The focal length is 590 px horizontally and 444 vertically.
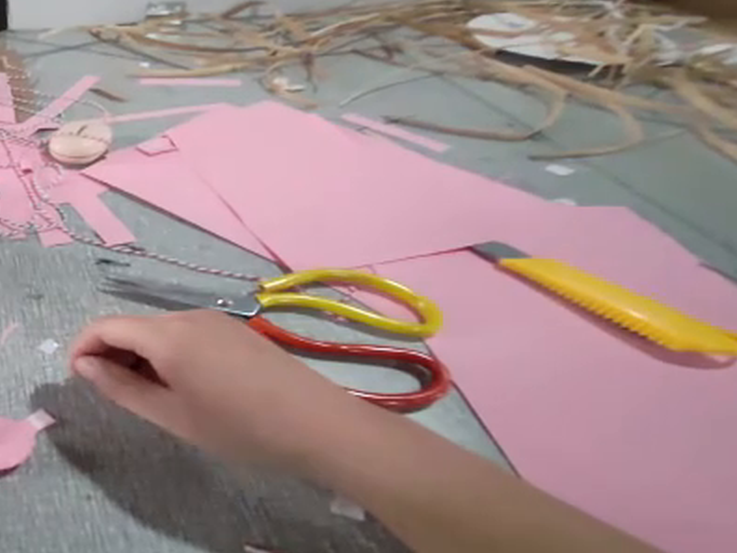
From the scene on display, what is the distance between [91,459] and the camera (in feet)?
0.923

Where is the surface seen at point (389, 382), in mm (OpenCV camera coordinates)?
(10, 78, 390)

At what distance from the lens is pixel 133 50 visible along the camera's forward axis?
0.669 meters

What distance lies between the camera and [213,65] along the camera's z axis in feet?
2.209

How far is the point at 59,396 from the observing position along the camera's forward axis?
0.299 meters

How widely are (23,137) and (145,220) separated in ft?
0.565

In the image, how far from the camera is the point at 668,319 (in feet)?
1.644

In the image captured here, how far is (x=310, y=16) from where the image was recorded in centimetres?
83.6

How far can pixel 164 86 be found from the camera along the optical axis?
60.9cm

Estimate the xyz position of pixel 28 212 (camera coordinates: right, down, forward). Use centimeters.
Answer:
(-22.6, -6.2, 39.7)

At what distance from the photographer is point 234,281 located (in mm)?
412

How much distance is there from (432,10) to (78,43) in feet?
1.528

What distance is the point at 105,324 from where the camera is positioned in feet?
0.861

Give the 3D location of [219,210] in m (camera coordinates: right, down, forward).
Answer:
(-0.096, -0.064, 0.465)
